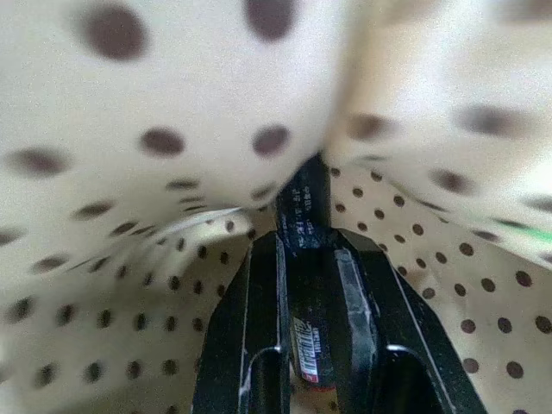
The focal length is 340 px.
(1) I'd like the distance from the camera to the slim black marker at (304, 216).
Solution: 8.5 cm.
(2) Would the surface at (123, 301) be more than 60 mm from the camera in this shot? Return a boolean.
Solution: true
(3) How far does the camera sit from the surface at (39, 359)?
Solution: Roughly 7.4 cm from the viewpoint.
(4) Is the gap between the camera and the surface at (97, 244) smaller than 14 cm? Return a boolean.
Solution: true
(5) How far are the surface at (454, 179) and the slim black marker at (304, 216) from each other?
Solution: 3.5 cm or so.
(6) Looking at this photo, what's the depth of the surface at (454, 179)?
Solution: About 6.4 cm.
